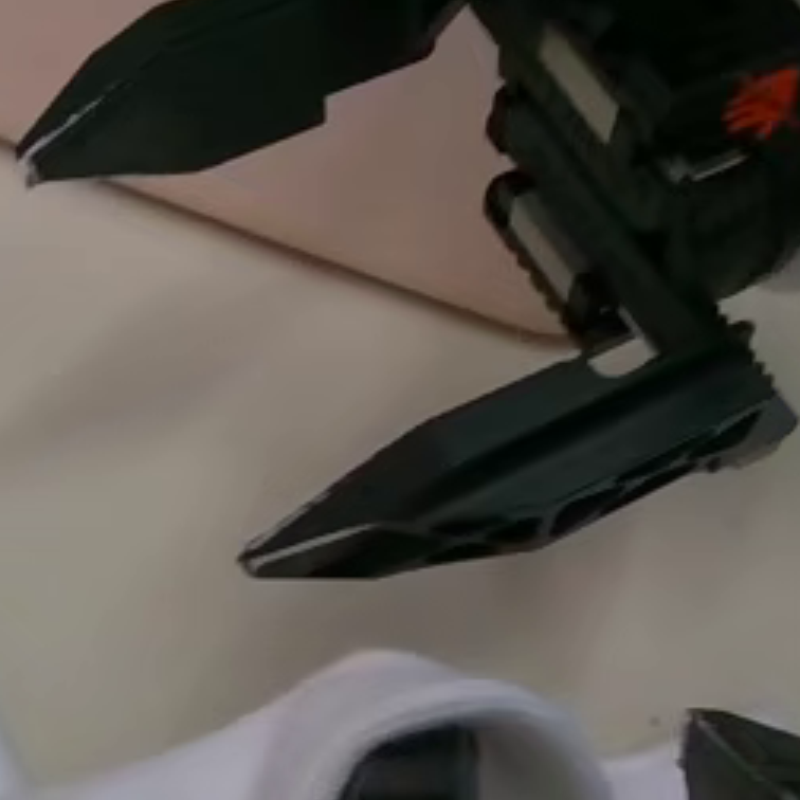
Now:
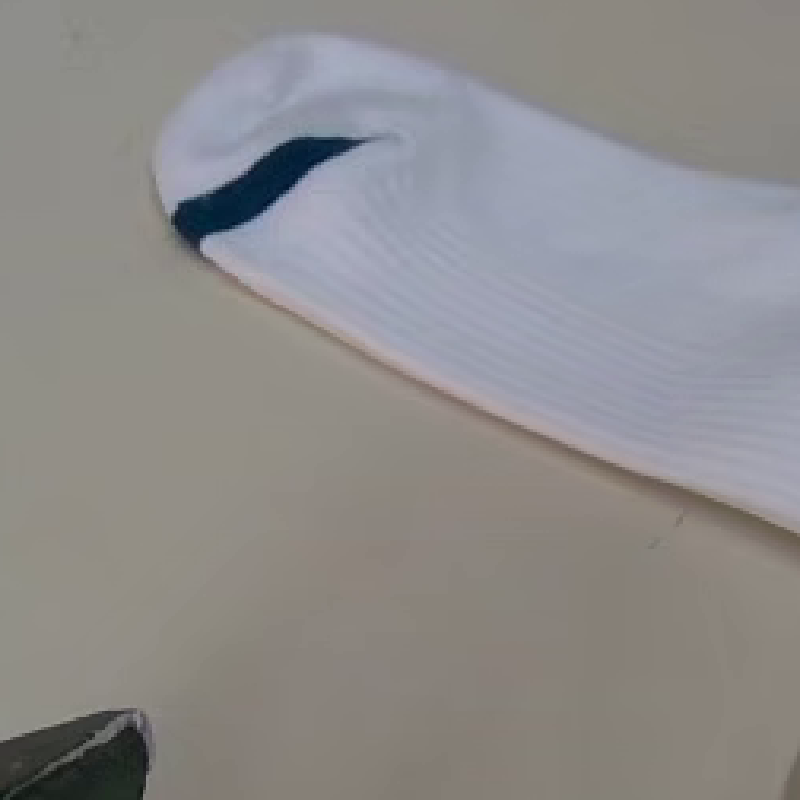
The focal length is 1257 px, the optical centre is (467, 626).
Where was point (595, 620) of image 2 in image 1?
out of view
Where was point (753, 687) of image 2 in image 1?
out of view
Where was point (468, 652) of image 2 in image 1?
out of view
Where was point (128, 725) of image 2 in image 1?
on the gripper
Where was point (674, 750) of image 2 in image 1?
out of view
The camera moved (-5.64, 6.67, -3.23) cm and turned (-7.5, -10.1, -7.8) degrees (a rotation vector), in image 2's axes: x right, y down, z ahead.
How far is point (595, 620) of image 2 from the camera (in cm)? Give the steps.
Same point in image 1: out of view, so can't triangulate
Depth ≈ 18.0 cm
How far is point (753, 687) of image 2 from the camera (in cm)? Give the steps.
Same point in image 1: out of view, so can't triangulate
Depth ≈ 17.9 cm
